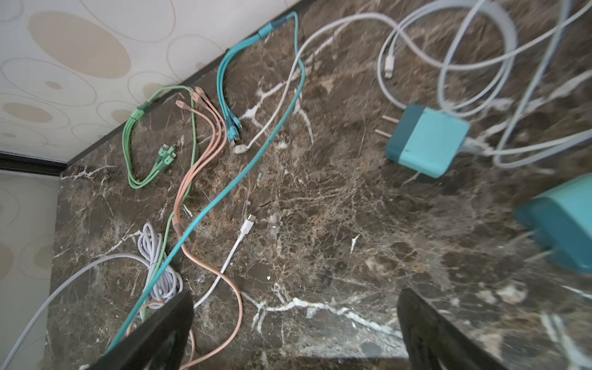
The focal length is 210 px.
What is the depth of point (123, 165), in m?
0.397
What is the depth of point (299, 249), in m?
0.217
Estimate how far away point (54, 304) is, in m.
0.451
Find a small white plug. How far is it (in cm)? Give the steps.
Pixel: (389, 60)
Edges: (388, 78), (390, 55)
Apparent size = √((390 − 388)² + (78 − 55)²) = 23 px
Actual size ≈ 2.1 cm
Depth = focal length × actual size ÷ apparent size = 210 × 2.1 ÷ 23 = 19.2 cm
